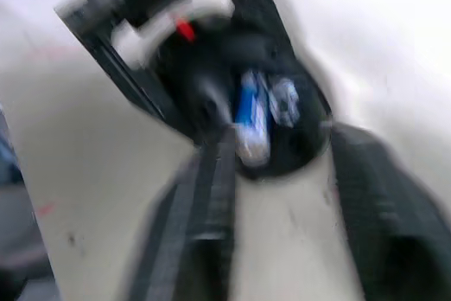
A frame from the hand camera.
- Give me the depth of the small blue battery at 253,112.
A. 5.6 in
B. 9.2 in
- A
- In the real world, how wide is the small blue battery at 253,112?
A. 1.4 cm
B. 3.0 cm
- A
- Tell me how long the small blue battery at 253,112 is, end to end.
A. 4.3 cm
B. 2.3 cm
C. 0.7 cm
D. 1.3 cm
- A
